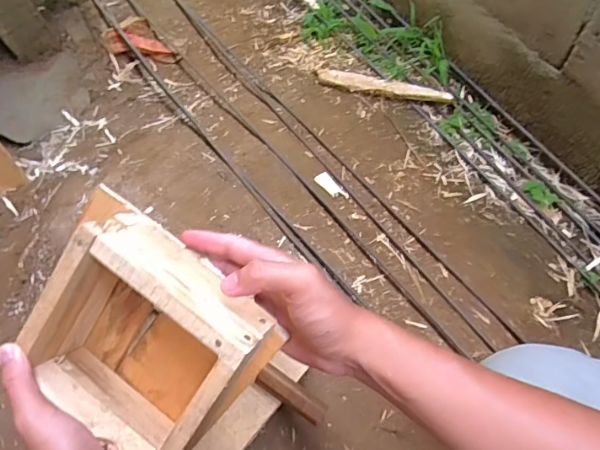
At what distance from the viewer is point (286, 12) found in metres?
1.18

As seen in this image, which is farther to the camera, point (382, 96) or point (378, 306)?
point (382, 96)

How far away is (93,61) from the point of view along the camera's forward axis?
1076 mm

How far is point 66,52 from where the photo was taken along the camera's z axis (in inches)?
42.18

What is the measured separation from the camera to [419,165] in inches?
35.21

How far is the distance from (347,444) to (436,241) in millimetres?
363

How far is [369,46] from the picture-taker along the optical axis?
105.7cm

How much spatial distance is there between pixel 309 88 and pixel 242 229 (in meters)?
0.41

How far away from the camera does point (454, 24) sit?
90.2 centimetres

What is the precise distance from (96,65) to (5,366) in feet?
2.92

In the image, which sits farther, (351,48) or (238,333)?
(351,48)

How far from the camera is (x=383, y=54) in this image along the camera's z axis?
1033mm

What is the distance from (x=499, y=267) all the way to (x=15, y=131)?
3.119 feet

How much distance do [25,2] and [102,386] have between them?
89.0 centimetres

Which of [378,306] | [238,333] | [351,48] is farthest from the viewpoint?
[351,48]

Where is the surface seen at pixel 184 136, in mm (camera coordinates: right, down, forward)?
(-227, -173, 929)

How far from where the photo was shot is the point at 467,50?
35.70 inches

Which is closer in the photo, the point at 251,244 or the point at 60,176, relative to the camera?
the point at 251,244

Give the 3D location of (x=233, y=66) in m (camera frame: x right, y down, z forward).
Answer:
(-0.150, -0.362, 1.077)

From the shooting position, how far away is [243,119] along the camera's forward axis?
956 mm

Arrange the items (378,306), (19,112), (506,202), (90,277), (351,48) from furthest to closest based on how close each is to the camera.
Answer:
(351,48), (19,112), (506,202), (378,306), (90,277)

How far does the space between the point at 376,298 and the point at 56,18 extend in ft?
3.10

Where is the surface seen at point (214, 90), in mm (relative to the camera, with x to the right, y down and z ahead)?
(-187, -294, 1035)
